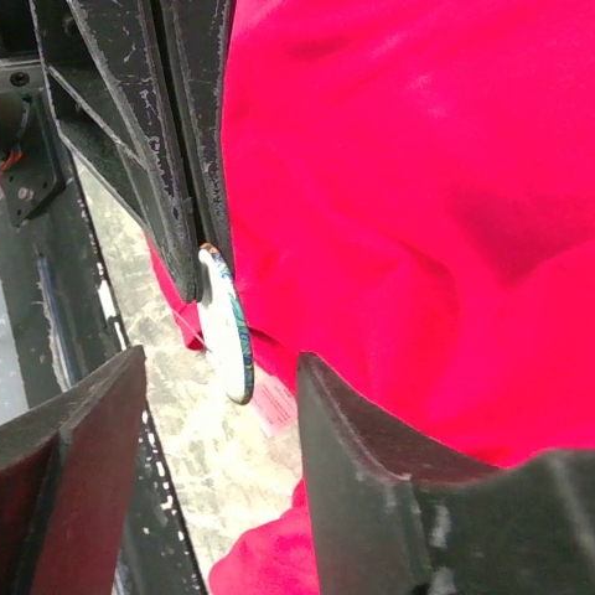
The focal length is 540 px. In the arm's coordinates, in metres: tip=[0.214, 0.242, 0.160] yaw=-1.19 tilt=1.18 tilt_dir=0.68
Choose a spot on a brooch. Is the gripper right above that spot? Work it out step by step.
Brooch: at (223, 325)
Spot straight below the gripper: (400, 383)
Error right in the image ≈ 0.010 m (measured parallel to the ground, though from here the point appears left of the landing spot)
Error up in the image ≈ 0.008 m
Image right, in the arm's axes = (cos(yaw), sin(yaw)) = (cos(-1.19), sin(-1.19)) = (0.372, -0.928)
Image up, in the arm's axes = (-sin(yaw), cos(yaw)) = (0.928, 0.372)
Move = error right · image right + error up · image up = 0.010 · (0.372, -0.928) + 0.008 · (0.928, 0.372) = (0.011, -0.006) m
Goal = tip + move = (0.214, 0.242) + (0.011, -0.006) = (0.225, 0.236) m
Length of the move = √(0.011² + (-0.006)²) = 0.013 m
Lined up (within 0.02 m)? 0.013 < 0.02, so yes
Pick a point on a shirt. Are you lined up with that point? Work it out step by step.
Shirt: at (511, 185)
Spot straight below the gripper: (400, 383)
Error right in the image ≈ 0.059 m
Error up in the image ≈ 0.089 m
Image right, in the arm's axes = (cos(yaw), sin(yaw)) = (cos(-1.19), sin(-1.19)) = (0.372, -0.928)
Image up, in the arm's axes = (-sin(yaw), cos(yaw)) = (0.928, 0.372)
Move = error right · image right + error up · image up = 0.059 · (0.372, -0.928) + 0.089 · (0.928, 0.372) = (0.105, -0.022) m
Goal = tip + move = (0.214, 0.242) + (0.105, -0.022) = (0.319, 0.220) m
Length of the move = √(0.105² + (-0.022)²) = 0.107 m
Lined up (within 0.02 m)? 0.107 ≥ 0.02, so no
